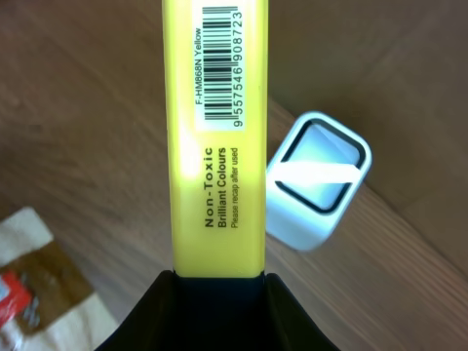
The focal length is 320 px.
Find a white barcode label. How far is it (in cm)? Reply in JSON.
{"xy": [219, 28], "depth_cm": 7.3}
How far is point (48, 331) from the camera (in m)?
0.266
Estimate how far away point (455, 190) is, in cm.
32.5
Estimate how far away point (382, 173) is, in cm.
38.3
